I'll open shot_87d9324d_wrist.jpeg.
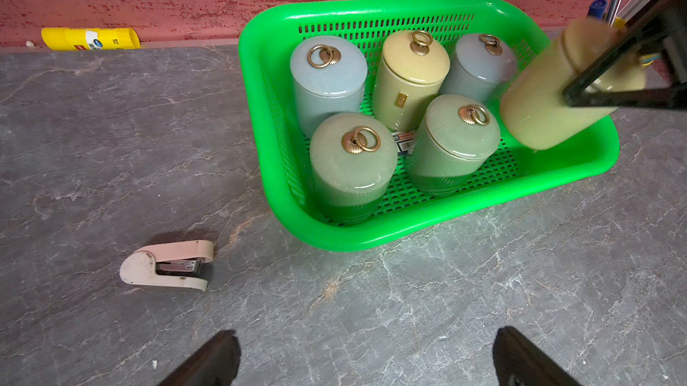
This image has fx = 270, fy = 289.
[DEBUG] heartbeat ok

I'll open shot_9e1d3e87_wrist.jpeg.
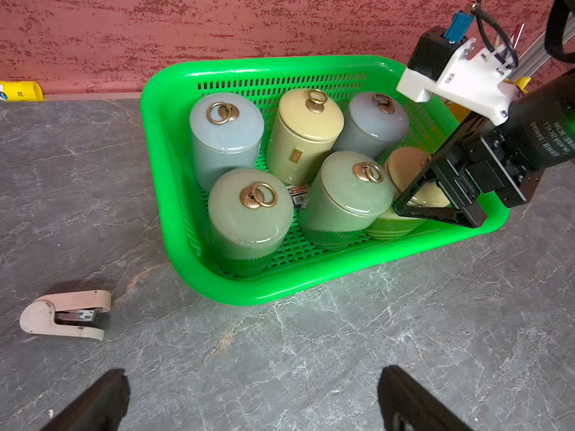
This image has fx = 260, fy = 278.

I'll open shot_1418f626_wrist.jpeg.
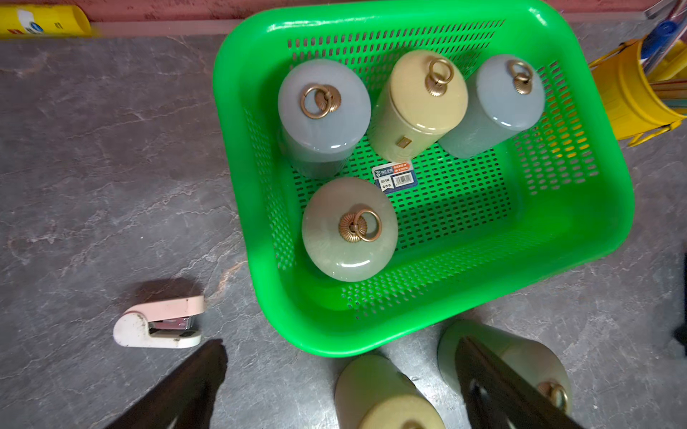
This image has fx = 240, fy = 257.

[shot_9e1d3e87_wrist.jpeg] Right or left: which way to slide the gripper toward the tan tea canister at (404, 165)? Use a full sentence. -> Aligning the TCP with the tan tea canister at (404, 165) requires a shift to the right.
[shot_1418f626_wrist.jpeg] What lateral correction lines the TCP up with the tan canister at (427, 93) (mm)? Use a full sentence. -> Seen from the wrist camera, the tan canister at (427, 93) is offset from the fingertips by 78 millimetres right.
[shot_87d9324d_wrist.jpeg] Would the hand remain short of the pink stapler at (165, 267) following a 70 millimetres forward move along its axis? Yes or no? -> Yes
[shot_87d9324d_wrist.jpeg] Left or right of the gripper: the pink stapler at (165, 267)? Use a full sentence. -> Measured against the claw, the pink stapler at (165, 267) lies left.
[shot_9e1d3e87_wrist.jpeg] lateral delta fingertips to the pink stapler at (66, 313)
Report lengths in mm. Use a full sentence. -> For the fingers to line up with the pink stapler at (66, 313), the hand should shift 169 millimetres left.
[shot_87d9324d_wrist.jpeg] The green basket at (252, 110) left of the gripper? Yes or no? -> Yes
